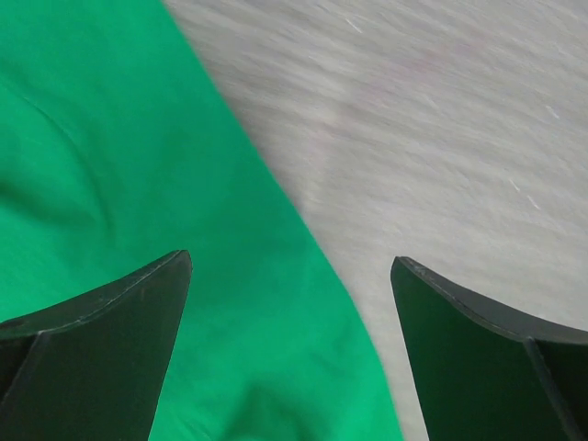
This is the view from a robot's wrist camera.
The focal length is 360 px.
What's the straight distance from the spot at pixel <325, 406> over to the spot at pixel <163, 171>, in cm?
Straight line: 17.5 centimetres.
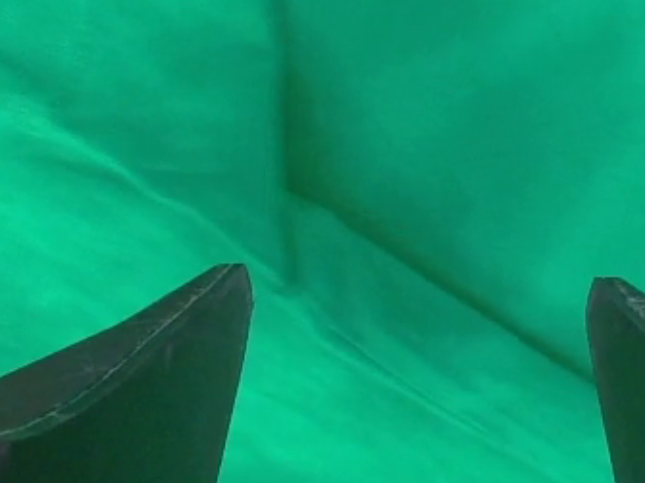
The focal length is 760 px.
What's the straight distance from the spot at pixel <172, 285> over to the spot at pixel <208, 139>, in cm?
Straight line: 4.2 centimetres.
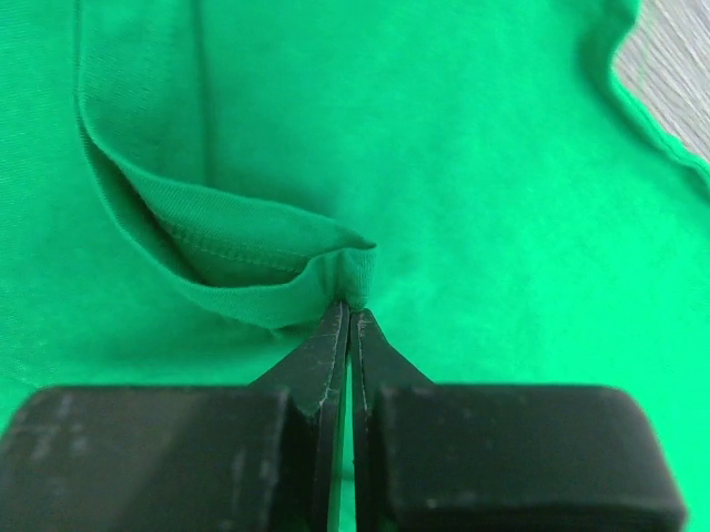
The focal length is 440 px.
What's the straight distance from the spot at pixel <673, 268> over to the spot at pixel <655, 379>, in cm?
Straight line: 6.4 centimetres.
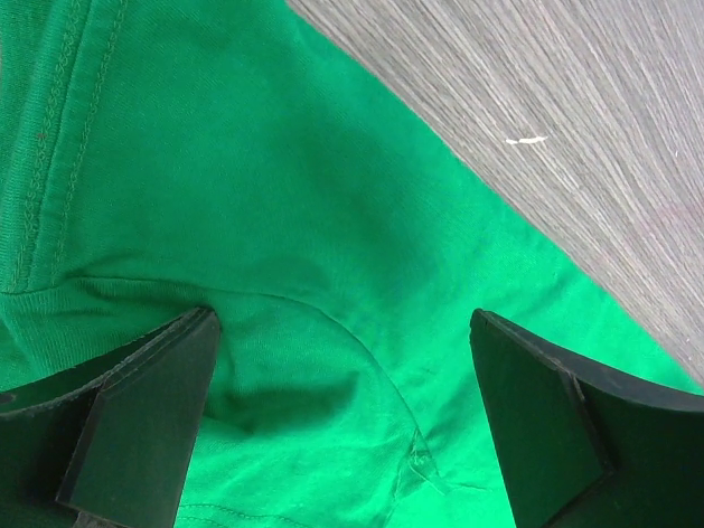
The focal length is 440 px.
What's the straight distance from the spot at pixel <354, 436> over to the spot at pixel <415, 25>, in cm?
Straight line: 16.4 centimetres.
